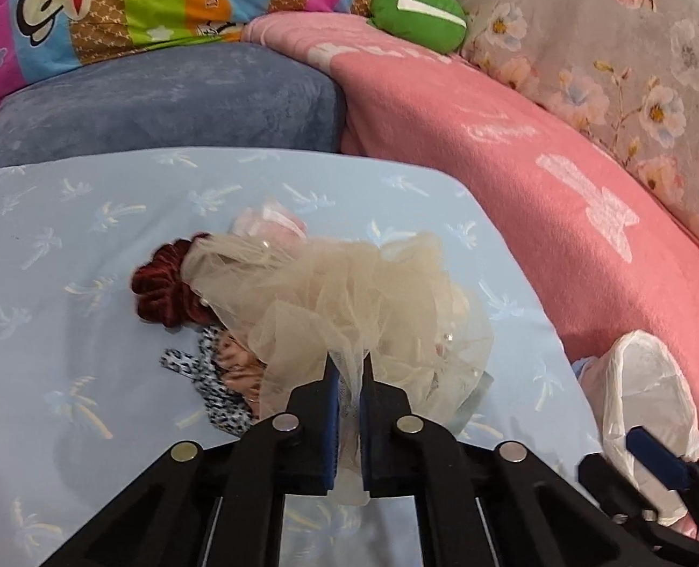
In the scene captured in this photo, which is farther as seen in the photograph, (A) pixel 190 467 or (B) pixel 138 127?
(B) pixel 138 127

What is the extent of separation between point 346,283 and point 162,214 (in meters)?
0.202

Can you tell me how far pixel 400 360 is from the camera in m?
0.127

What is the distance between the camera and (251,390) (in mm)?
149

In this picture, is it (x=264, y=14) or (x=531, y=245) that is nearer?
(x=531, y=245)

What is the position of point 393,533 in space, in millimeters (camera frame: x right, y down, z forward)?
(24, 142, 147)

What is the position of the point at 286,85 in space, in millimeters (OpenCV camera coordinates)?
(-117, -365, 525)

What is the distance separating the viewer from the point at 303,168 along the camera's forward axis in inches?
13.03

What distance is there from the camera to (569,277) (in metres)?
0.377

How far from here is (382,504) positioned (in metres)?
0.157

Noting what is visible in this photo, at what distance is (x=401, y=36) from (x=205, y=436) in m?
1.174

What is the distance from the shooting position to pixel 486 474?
0.064m

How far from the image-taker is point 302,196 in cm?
30.1

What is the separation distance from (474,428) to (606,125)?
3.319 feet

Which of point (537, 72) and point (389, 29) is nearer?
point (537, 72)

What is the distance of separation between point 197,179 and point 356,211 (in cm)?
15.8

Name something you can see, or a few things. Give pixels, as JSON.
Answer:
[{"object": "pale blue palm-print cushion", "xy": [49, 300]}]

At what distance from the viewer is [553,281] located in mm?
396
